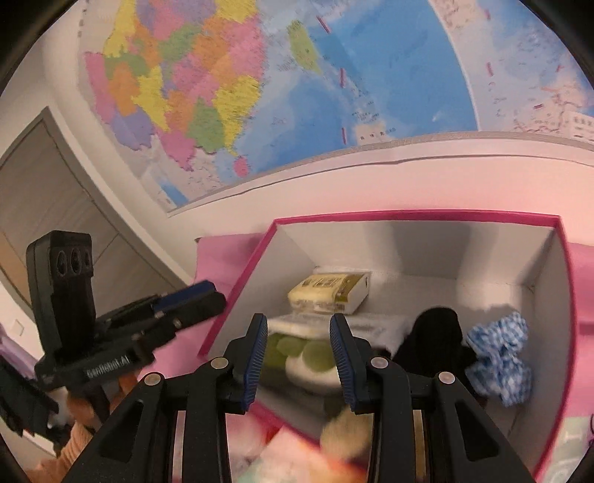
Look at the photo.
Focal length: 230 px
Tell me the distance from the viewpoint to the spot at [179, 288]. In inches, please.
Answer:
52.9 inches.
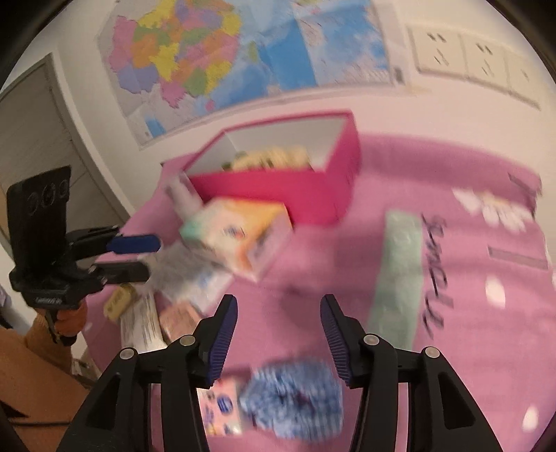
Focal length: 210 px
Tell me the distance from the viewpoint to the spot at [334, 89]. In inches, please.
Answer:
11.5 inches.
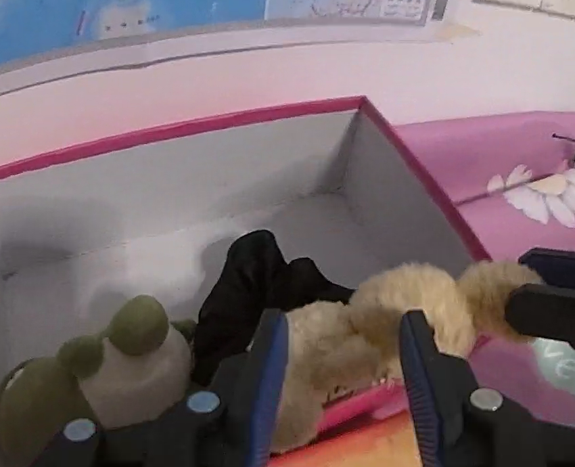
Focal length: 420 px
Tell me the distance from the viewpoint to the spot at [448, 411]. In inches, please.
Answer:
2.9 inches.
